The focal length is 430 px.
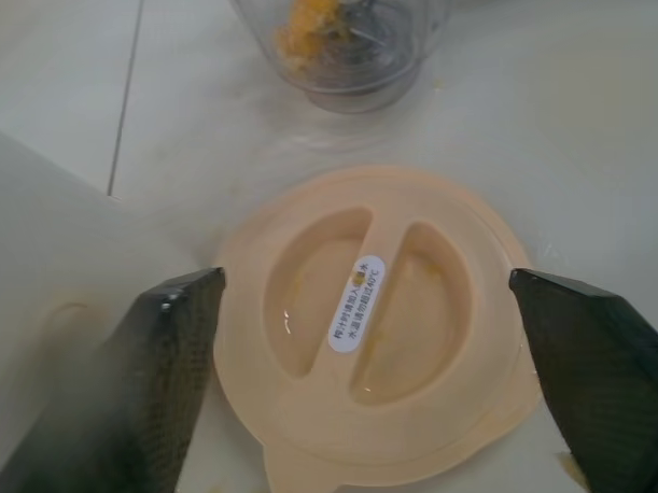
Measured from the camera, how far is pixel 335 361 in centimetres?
14.9

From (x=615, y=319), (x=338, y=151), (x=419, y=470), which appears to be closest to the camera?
(x=615, y=319)

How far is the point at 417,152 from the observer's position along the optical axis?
213 mm

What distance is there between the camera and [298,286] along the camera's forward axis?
0.176 metres

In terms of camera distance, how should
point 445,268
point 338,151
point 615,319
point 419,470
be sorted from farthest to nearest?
1. point 338,151
2. point 445,268
3. point 419,470
4. point 615,319

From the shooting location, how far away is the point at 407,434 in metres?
0.135

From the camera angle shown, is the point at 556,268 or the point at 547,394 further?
the point at 556,268

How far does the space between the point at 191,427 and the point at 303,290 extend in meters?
0.100

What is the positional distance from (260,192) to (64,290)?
0.394ft

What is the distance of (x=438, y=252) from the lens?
0.168 metres

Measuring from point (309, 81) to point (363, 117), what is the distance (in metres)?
0.036

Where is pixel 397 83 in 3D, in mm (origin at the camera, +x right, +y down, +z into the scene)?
(37, -89, 231)

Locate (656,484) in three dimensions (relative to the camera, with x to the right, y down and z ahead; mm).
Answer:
(45, 33, 57)

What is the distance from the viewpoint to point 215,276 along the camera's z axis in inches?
3.76

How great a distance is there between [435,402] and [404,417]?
1.1 cm

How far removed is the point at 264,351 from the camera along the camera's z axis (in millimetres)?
158

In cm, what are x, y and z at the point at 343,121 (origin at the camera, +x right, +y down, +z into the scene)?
(0.8, -6.9, 23.3)

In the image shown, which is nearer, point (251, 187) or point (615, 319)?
point (615, 319)

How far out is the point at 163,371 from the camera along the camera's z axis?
65 millimetres

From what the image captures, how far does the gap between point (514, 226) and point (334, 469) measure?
0.122m

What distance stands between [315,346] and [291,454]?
0.039 m

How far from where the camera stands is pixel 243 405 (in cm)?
15.2

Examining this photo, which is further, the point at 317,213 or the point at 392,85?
the point at 392,85
